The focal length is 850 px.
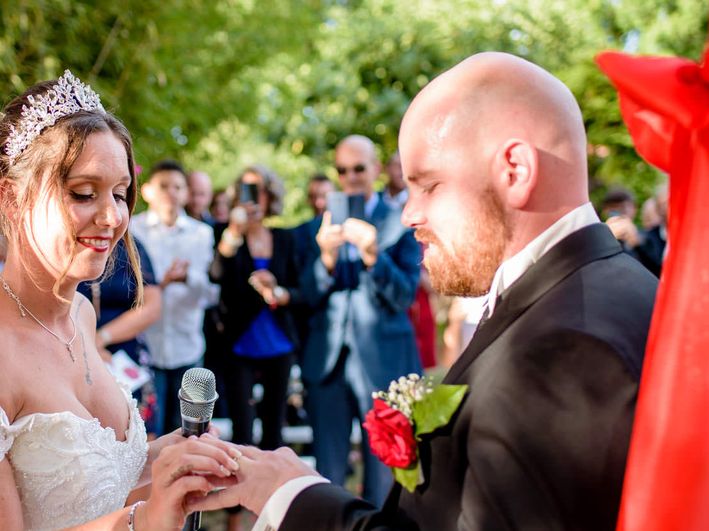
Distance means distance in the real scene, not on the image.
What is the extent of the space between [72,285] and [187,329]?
11.0ft

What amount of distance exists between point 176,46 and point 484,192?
19.5ft

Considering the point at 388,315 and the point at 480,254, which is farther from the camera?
the point at 388,315

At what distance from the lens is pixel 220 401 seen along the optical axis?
5946 mm

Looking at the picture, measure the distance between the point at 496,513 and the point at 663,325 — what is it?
1.19 ft

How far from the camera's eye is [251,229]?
5.33 metres

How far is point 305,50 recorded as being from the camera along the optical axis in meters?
17.2

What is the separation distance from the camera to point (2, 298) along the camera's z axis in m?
1.88

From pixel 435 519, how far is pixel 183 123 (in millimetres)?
7001

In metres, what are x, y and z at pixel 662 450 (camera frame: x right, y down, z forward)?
(0.43, 0.26, 1.25)

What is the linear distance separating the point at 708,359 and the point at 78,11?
5.68 m

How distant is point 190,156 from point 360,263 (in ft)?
16.0

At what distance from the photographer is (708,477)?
50.8 inches

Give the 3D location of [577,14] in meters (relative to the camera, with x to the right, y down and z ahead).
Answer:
(3.22, -3.67, 12.88)

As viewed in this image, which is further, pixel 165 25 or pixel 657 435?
pixel 165 25

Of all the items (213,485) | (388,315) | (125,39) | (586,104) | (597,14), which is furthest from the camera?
(597,14)

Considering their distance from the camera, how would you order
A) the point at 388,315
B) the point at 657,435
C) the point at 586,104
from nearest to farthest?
1. the point at 657,435
2. the point at 388,315
3. the point at 586,104

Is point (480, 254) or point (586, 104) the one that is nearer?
point (480, 254)

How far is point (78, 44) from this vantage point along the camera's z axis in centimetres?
621

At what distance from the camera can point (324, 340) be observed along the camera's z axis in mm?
5118

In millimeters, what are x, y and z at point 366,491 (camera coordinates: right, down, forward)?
(63, 1281, 4879)

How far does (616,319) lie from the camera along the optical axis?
4.58 ft

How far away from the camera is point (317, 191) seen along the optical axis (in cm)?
731
